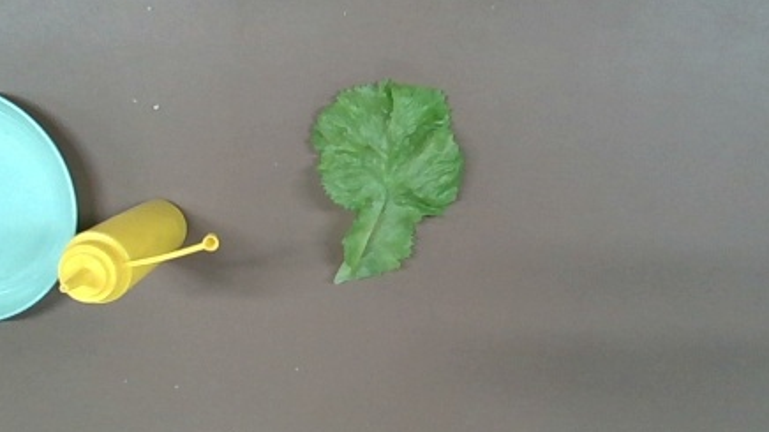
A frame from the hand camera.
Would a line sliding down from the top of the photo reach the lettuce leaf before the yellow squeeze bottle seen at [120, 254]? yes
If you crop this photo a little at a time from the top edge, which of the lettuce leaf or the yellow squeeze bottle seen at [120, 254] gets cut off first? the lettuce leaf
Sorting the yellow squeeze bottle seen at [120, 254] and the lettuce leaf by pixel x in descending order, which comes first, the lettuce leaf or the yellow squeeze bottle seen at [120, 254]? the lettuce leaf
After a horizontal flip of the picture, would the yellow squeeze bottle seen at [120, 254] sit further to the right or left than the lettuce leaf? right
